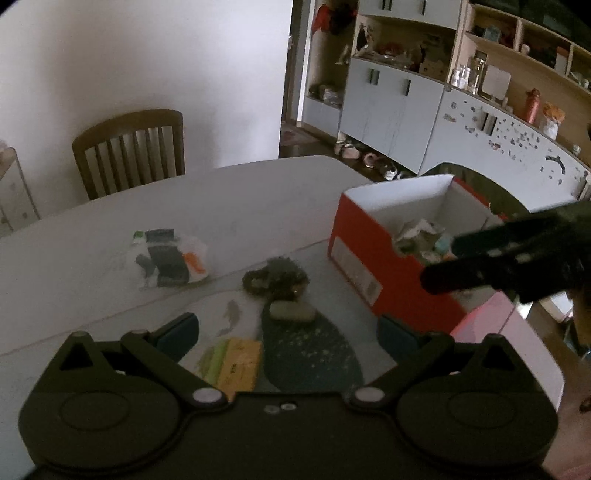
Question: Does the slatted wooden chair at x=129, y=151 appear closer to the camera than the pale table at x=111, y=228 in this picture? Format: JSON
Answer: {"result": false}

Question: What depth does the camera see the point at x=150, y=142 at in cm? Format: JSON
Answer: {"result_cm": 93.1}

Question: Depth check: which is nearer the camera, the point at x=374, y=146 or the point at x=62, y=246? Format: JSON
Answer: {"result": "point at x=62, y=246"}

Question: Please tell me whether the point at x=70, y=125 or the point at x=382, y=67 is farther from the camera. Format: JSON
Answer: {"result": "point at x=382, y=67"}

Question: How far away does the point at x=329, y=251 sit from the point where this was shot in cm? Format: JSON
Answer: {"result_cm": 39.0}

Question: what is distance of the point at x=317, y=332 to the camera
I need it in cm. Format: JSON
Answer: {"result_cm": 30.3}

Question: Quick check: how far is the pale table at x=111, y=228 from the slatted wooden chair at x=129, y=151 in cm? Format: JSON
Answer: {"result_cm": 71.3}

